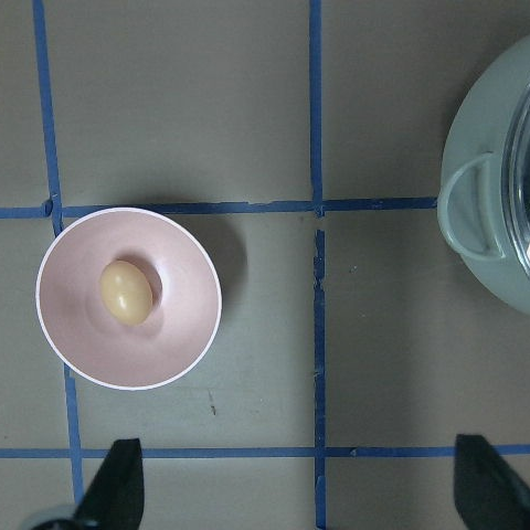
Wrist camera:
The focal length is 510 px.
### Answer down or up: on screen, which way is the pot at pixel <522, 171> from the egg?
Up

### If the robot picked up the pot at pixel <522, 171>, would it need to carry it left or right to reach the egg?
Left

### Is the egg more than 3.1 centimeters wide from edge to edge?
Yes

